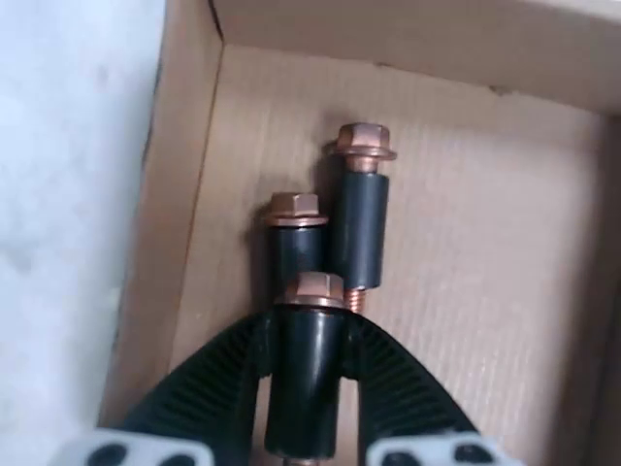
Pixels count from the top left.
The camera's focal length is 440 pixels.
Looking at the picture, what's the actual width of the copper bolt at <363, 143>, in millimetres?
Just about 17 mm.
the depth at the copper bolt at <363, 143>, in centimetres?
13.6 cm or so.
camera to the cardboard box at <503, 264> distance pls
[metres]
0.156 m, roughly.
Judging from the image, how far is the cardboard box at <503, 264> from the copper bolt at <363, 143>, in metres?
Roughly 0.068 m in a straight line.
